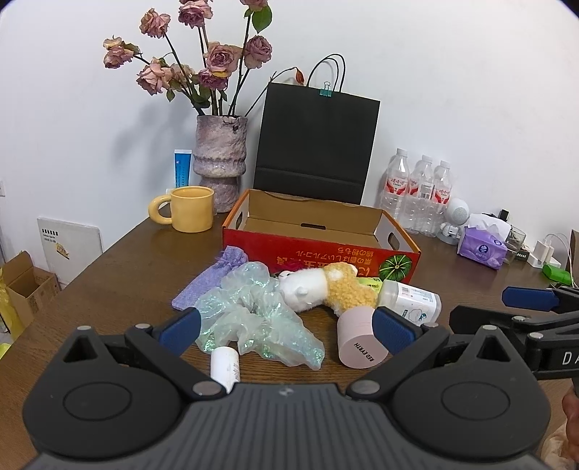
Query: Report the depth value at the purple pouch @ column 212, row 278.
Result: 37.0 cm
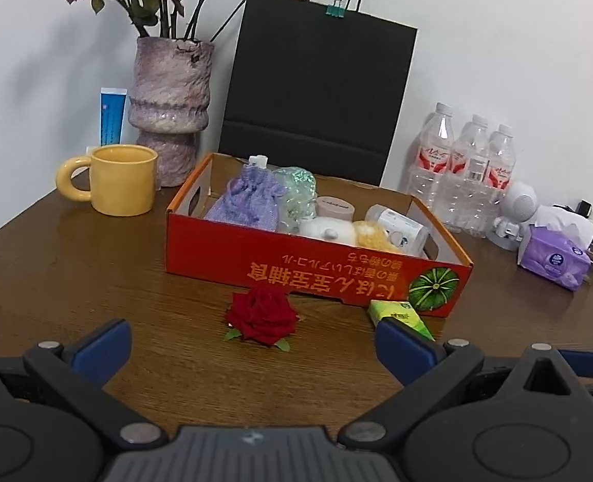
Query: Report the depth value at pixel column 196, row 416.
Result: 24.1 cm
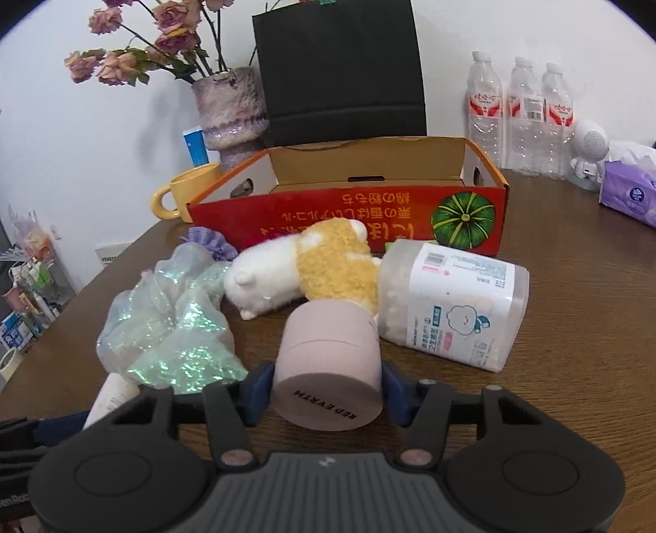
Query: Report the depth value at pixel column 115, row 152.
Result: 68.2 cm
